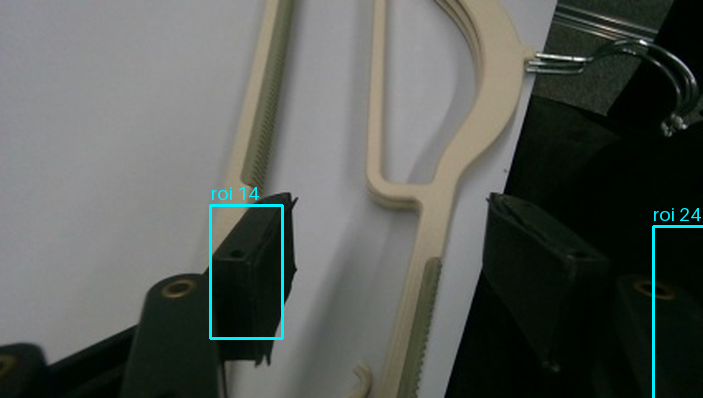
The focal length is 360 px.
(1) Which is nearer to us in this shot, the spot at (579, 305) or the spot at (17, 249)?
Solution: The spot at (579, 305)
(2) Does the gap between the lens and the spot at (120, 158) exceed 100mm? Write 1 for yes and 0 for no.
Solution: 1
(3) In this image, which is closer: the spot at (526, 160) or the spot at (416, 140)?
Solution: The spot at (416, 140)
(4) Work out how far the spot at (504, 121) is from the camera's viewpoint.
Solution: 165mm
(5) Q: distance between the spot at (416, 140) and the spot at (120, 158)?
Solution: 138mm
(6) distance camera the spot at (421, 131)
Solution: 169mm
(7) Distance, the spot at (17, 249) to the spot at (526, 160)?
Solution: 291mm
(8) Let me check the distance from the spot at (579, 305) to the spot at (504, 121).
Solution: 115mm
